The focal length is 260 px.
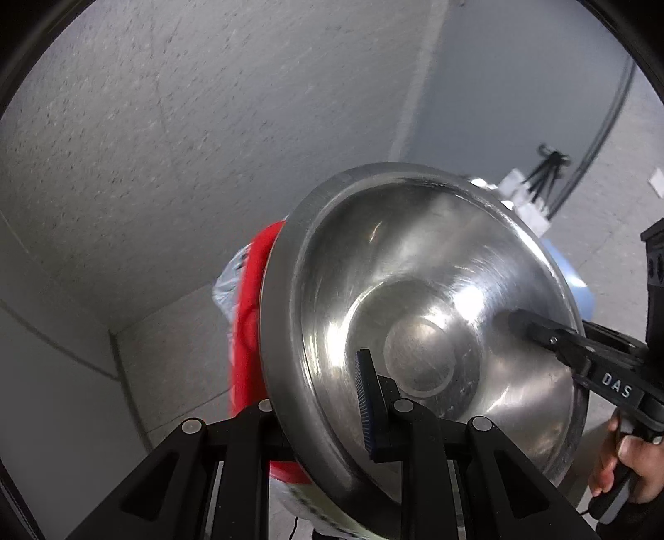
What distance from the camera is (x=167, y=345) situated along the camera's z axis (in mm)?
1184

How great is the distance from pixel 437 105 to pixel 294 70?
766 millimetres

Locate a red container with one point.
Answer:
(248, 324)

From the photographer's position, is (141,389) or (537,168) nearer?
(537,168)

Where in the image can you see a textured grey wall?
[165, 124]

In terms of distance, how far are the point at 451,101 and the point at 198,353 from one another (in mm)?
1813

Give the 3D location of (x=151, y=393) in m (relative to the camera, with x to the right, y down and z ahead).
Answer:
(-0.977, 0.587, 1.036)

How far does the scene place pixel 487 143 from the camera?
90.1cm

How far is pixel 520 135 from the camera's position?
2.434 ft

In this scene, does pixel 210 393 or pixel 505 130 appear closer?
pixel 505 130

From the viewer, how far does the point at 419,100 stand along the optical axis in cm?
103.6

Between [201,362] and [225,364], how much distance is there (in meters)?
0.136

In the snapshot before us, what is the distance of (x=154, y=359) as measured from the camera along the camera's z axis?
3.710ft

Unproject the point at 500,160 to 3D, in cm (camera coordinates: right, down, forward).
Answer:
(75.3, -55.5, 89.3)

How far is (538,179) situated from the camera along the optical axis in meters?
0.767

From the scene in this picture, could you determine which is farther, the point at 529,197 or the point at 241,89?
the point at 529,197

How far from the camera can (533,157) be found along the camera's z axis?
74.5 cm

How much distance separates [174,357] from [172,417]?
1.084 feet

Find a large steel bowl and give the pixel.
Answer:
[419,299]

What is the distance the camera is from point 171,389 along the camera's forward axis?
42.40 inches
